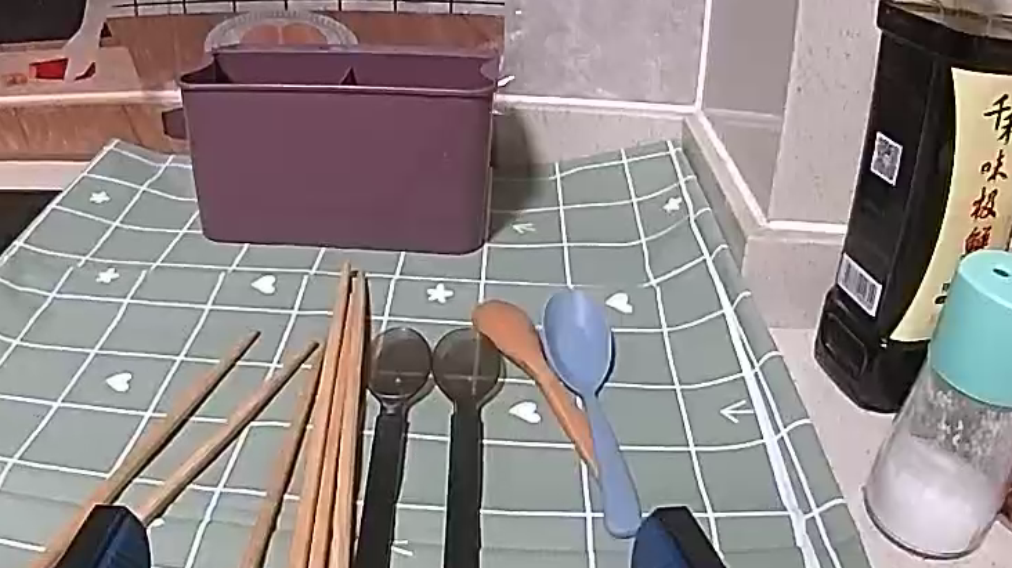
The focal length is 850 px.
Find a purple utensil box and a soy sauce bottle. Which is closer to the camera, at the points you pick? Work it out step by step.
Purple utensil box: at (313, 145), depth ≈ 49.4 cm
Soy sauce bottle: at (965, 7), depth ≈ 28.3 cm
Comparison: 28.3 < 49.4
Answer: soy sauce bottle
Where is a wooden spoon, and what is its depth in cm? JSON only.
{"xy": [498, 319], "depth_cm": 43.9}
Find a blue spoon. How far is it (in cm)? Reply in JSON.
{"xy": [574, 325], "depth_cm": 41.7}
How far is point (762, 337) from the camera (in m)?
0.394
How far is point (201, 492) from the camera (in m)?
0.339
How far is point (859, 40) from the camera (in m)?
0.372
